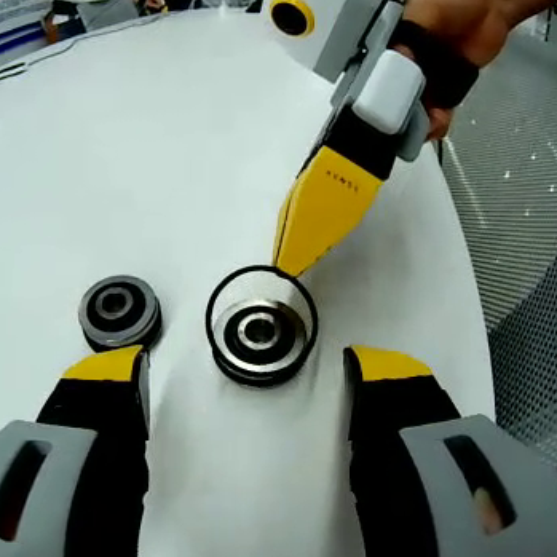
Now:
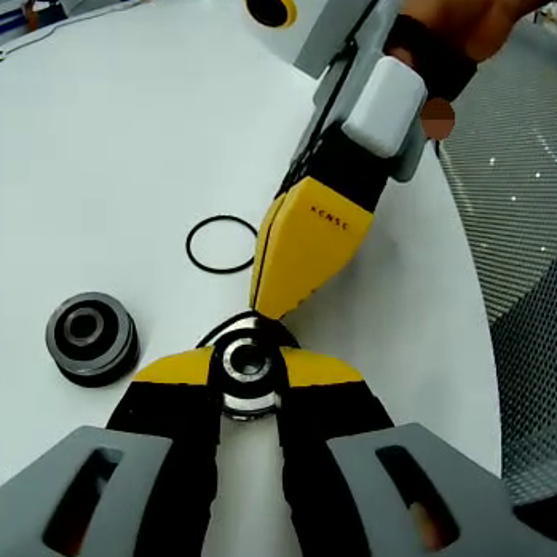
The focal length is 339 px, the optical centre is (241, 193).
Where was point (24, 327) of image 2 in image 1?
[48, 310]
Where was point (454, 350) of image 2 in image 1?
[456, 331]
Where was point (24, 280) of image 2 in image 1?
[55, 266]
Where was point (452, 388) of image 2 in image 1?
[454, 366]
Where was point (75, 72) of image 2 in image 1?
[99, 83]
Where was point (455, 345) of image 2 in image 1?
[457, 327]
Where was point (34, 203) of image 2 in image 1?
[64, 200]
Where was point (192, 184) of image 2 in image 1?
[213, 184]
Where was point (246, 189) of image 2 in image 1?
[263, 188]
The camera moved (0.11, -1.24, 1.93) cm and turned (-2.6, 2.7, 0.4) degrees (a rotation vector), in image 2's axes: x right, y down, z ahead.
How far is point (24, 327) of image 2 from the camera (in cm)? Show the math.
Same point in image 1: (48, 310)
Lens distortion: too large to triangulate
Depth by eye ≈ 14.3 cm
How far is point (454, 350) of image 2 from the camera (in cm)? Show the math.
Same point in image 1: (456, 331)
Lens distortion: too large to triangulate
Depth by eye ≈ 13.1 cm
